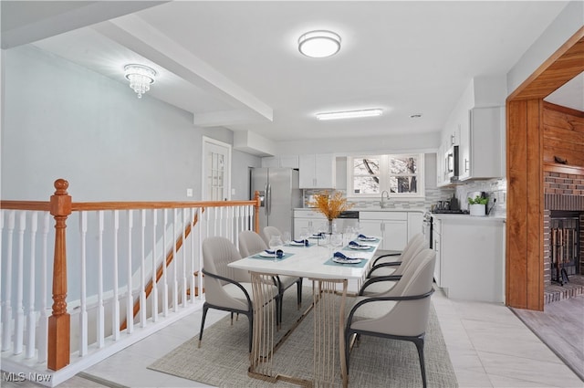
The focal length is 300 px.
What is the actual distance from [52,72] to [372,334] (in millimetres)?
3743

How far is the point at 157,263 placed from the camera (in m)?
3.69

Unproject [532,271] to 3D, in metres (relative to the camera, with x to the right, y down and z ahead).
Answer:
(2.54, 0.82, 3.16)

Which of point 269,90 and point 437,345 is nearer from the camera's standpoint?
point 437,345

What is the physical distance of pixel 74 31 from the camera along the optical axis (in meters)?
2.55

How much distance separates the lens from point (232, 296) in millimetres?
2311

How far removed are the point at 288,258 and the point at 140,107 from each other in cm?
310

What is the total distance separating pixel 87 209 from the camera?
2074 mm

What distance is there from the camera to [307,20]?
2.35 m

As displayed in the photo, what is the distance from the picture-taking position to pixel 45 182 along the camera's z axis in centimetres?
296

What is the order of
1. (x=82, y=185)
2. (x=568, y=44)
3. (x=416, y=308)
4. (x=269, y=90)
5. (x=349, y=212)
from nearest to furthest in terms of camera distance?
(x=416, y=308)
(x=568, y=44)
(x=82, y=185)
(x=269, y=90)
(x=349, y=212)

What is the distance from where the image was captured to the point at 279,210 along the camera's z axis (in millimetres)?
6699

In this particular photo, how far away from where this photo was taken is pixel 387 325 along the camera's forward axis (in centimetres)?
180

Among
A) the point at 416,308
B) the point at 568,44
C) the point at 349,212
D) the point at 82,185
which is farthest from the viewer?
the point at 349,212

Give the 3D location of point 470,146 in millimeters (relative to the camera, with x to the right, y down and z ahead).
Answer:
(2077, -552, 3492)

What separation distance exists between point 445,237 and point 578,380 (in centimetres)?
177

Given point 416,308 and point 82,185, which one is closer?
point 416,308

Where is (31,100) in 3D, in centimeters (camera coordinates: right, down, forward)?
(-246, -88, 284)

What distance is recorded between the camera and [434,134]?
617cm

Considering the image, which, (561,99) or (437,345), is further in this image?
(561,99)

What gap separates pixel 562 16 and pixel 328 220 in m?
2.44

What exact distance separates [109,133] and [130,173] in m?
0.53

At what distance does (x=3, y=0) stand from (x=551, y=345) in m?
4.73
